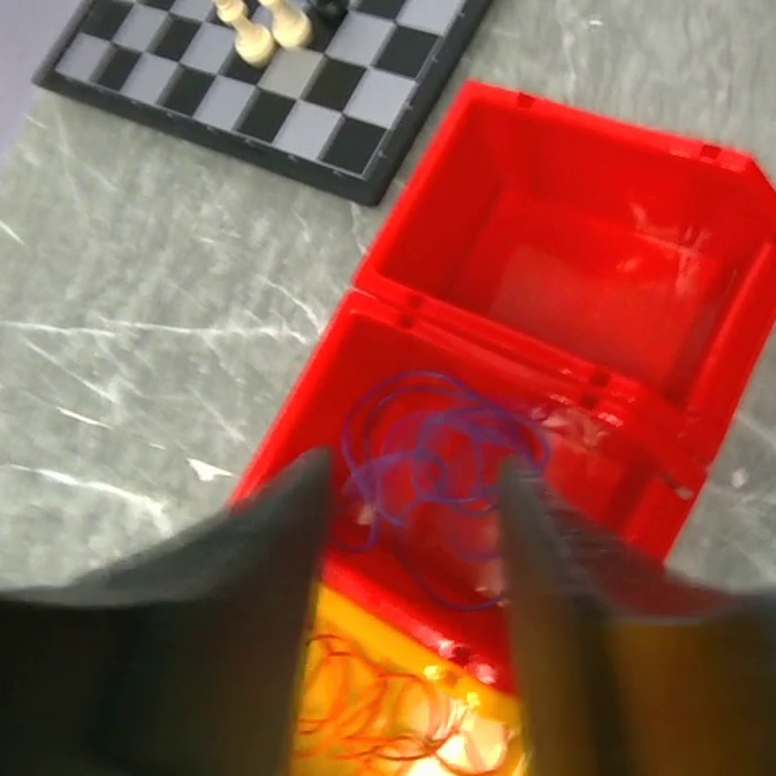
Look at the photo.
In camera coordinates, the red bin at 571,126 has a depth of 11.5 inches.
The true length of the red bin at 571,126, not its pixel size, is 7.0 inches.
